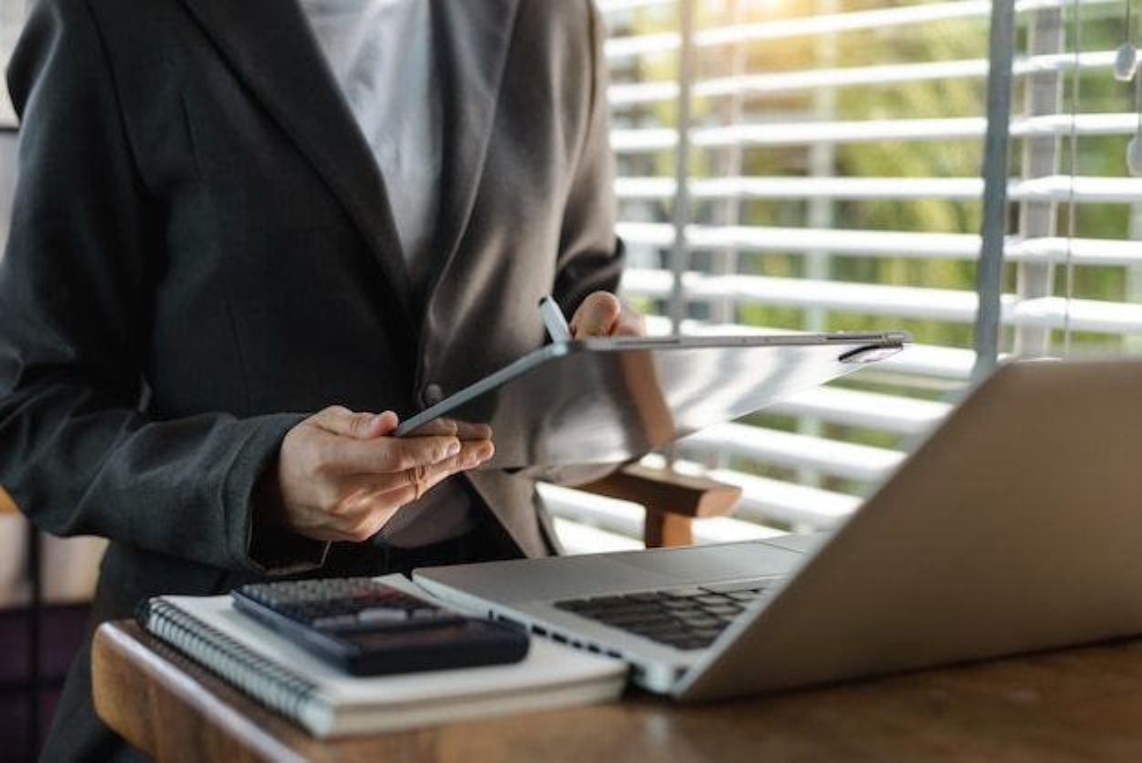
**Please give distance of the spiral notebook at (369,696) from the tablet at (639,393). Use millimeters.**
331 millimeters

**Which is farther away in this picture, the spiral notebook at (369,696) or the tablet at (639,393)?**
The tablet

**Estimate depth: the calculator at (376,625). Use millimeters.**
1077 millimeters

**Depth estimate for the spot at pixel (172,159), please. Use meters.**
1.620 meters

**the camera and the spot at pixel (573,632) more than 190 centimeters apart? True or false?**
False

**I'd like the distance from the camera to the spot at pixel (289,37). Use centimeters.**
163.2 centimeters

